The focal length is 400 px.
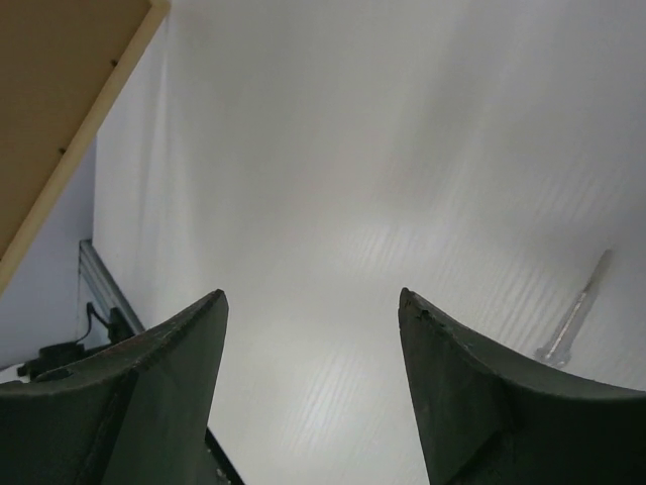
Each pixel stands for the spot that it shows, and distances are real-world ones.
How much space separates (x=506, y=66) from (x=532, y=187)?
0.06m

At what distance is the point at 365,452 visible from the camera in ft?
0.99

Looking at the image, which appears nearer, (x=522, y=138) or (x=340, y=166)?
(x=522, y=138)

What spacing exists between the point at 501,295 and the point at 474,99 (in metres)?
0.11

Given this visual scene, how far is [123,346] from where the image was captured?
9.3cm

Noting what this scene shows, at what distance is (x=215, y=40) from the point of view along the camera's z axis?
0.37 m

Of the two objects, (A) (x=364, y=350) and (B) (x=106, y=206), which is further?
(B) (x=106, y=206)

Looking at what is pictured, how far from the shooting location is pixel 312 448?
0.35m

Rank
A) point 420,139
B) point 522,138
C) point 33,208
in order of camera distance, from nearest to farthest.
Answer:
point 522,138 < point 420,139 < point 33,208

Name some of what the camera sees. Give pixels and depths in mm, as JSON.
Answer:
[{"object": "thin grey rod", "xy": [575, 313], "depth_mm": 191}, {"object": "table", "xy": [424, 141], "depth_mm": 236}]

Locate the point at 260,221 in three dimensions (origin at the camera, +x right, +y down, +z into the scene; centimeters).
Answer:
(-5.6, -2.2, 35.9)

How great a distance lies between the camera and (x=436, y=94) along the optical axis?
8.93 inches

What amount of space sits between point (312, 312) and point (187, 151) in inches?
9.50

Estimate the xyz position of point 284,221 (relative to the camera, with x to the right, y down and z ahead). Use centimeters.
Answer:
(-3.3, -2.0, 33.6)

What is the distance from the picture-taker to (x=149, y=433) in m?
0.08

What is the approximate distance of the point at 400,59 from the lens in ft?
0.79

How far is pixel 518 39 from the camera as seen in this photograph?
0.635 ft

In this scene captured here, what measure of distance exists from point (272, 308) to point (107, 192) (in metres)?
0.45
